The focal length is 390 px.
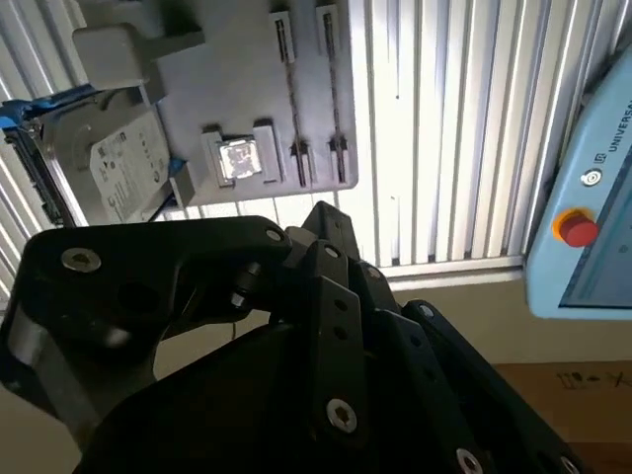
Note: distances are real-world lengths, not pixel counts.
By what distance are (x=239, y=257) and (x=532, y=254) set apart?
0.383m

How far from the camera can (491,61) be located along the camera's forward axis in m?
0.328

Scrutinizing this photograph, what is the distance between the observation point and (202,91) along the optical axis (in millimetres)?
335

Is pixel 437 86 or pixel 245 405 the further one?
pixel 437 86

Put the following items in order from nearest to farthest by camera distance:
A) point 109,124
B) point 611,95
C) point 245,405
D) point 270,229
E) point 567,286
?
point 245,405 < point 270,229 < point 109,124 < point 611,95 < point 567,286

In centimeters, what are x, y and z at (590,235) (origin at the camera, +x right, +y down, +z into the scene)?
(25.4, -0.1, 35.7)

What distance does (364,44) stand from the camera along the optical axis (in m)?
0.322

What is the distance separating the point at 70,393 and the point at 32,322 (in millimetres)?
14

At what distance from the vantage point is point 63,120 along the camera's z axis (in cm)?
22.7

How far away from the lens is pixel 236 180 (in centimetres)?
37.5

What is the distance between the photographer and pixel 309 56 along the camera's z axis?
1.051 ft

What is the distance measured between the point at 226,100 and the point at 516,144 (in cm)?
27.1

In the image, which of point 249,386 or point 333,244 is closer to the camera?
point 249,386

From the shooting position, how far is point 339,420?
6.2 cm

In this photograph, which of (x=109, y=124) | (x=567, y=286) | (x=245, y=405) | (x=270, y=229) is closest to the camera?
(x=245, y=405)

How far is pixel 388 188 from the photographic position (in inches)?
15.36

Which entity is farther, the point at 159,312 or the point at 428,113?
the point at 428,113

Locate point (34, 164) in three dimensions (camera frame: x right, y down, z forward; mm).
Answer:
(-157, -40, 215)

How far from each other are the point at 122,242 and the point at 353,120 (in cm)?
29.7

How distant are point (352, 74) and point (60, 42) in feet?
0.802

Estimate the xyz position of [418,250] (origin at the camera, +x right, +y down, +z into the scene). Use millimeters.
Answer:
(113, 15, 429)

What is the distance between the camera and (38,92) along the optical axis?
0.342m

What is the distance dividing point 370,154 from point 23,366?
0.334 m
